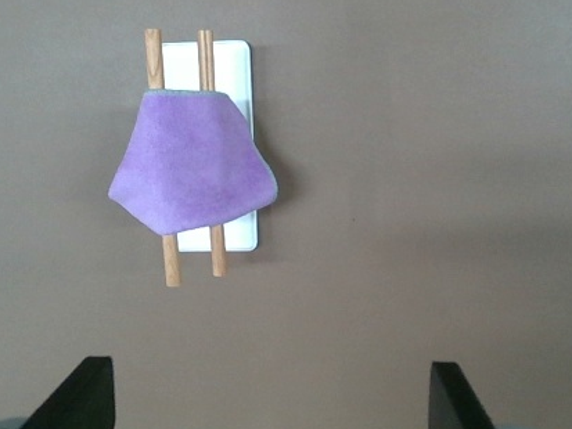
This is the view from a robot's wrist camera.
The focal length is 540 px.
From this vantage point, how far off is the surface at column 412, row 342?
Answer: Maybe 0.645 m.
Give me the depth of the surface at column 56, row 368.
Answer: Around 0.701 m.
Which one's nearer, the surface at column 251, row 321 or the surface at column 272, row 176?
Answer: That would be the surface at column 272, row 176.
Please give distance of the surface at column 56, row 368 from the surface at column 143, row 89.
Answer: I'd say 0.373 m.
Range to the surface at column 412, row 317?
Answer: 0.638 m.
